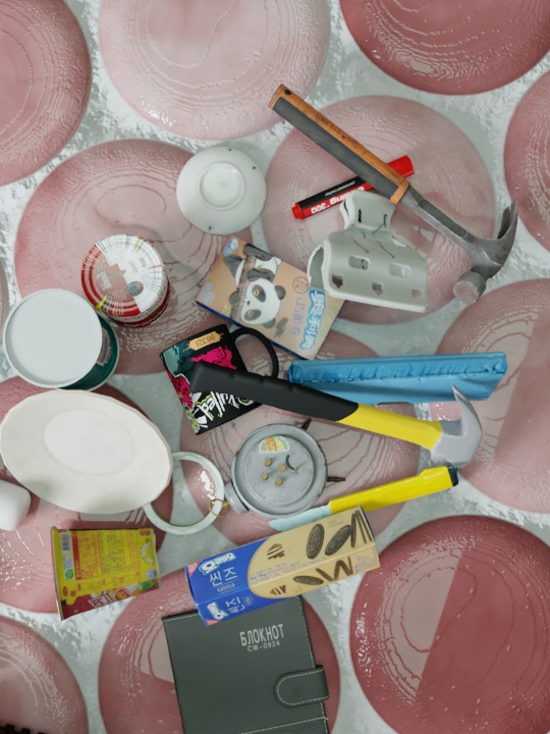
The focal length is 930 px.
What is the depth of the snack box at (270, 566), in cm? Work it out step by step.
Opposite edges: (192, 596), (373, 535)
True size ≈ 20.8 cm
Size in pixels = √((373 - 192)² + (596 - 535)²) = 191 px
Depth = focal length · true size / size in pixels = 930 · 20.8 / 191 = 101.3 cm
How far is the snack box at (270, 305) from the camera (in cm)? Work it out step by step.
Opposite edges: (211, 267), (330, 328)
True size ≈ 15.2 cm
Size in pixels = √((330 - 211)² + (328 - 267)²) = 134 px
Depth = focal length · true size / size in pixels = 930 · 15.2 / 134 = 105.5 cm
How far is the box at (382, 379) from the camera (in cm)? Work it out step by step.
Opposite edges: (288, 380), (506, 370)
True size ≈ 24.0 cm
Size in pixels = √((506 - 288)² + (380 - 370)²) = 218 px
Depth = focal length · true size / size in pixels = 930 · 24.0 / 218 = 102.4 cm
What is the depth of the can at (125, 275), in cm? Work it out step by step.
Opposite edges: (125, 233), (125, 325)
True size ≈ 10.0 cm
Size in pixels = 325 - 233 = 92 px
Depth = focal length · true size / size in pixels = 930 · 10.0 / 92 = 101.1 cm
